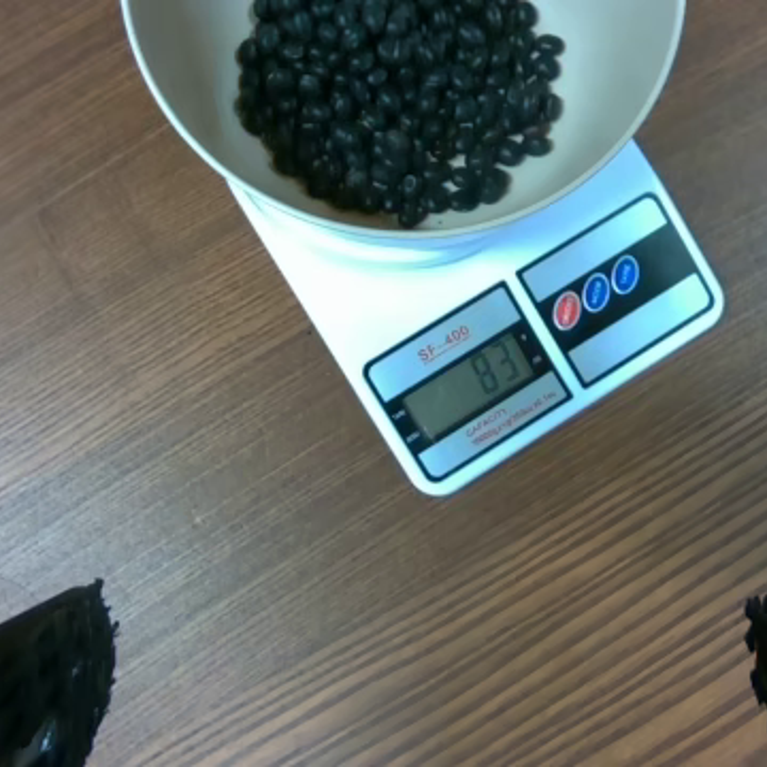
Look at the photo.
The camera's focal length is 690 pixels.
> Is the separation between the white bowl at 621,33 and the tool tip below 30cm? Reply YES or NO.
YES
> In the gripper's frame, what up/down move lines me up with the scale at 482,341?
down by 3.5cm
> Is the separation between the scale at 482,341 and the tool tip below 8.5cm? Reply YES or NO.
NO
